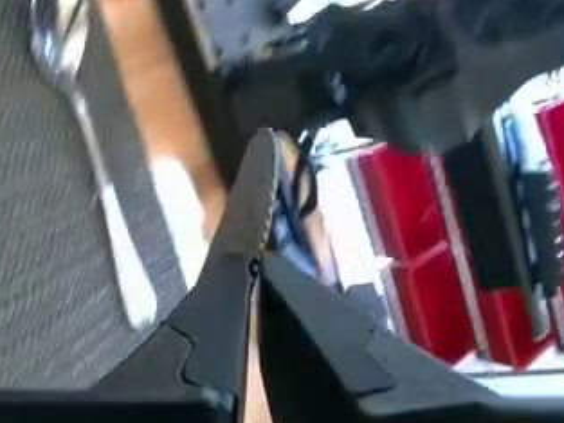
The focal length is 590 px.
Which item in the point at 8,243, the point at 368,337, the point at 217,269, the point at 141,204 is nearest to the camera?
the point at 368,337

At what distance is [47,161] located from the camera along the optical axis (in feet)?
0.78

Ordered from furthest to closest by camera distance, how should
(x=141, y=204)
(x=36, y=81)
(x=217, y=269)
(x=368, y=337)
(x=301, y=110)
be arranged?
(x=301, y=110)
(x=141, y=204)
(x=36, y=81)
(x=217, y=269)
(x=368, y=337)

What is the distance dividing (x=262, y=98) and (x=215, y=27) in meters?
0.06

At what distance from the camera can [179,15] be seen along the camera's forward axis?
14.49 inches

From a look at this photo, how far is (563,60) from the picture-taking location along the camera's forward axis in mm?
334

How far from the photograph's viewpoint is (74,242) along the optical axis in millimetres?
246

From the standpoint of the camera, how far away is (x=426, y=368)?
0.07 m

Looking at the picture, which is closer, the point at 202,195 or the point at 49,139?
the point at 49,139

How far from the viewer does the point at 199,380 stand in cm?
6.0

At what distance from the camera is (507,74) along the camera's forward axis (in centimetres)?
33.6

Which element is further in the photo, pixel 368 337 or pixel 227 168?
pixel 227 168

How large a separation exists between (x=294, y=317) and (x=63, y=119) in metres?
0.21

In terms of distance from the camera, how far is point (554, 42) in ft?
1.08

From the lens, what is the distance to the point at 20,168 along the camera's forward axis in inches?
8.82

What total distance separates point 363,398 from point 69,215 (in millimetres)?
213

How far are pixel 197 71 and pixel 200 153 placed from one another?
0.05m

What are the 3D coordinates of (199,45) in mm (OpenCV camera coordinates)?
(-55, -109, 375)

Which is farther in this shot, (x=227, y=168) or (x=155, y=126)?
(x=227, y=168)

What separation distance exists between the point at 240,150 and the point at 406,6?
132 millimetres

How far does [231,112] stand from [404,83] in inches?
4.24

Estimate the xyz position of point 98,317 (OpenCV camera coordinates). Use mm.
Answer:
(-82, 47, 253)

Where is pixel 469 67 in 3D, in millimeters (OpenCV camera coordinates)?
(100, -79, 333)
